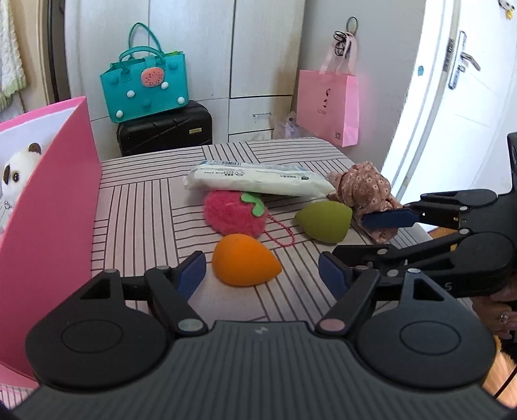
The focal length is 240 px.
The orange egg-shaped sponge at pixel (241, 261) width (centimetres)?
4.7 centimetres
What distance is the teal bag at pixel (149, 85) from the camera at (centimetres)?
64.5 centimetres
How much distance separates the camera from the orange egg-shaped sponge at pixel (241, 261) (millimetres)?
162 millimetres
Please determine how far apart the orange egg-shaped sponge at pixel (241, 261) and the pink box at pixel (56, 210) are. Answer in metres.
0.136 metres
